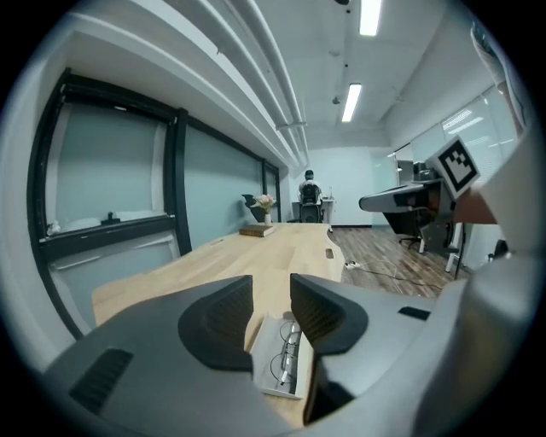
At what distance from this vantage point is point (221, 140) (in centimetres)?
125.2

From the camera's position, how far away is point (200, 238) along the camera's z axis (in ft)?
3.487

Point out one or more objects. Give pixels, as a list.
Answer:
- glasses [287,352]
- case [263,344]

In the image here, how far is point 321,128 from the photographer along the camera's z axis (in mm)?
3343

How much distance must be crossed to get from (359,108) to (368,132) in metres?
0.930

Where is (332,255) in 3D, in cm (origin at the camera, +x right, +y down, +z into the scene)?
(26.9, 17.5, 51.7)

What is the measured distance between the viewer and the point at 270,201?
42.62 inches

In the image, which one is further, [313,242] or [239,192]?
[239,192]

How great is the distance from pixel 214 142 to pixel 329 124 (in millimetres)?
3563

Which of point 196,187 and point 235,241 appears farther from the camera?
point 196,187

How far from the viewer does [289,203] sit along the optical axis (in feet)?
9.951

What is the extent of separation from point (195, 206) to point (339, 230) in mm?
3478

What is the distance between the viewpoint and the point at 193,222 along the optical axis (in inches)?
39.27

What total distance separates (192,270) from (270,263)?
0.313 meters

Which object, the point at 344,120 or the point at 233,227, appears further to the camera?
the point at 344,120

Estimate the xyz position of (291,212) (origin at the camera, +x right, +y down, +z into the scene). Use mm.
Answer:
(499, -65, 3086)

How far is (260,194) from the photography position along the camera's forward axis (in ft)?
7.459

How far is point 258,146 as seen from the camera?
5.495ft
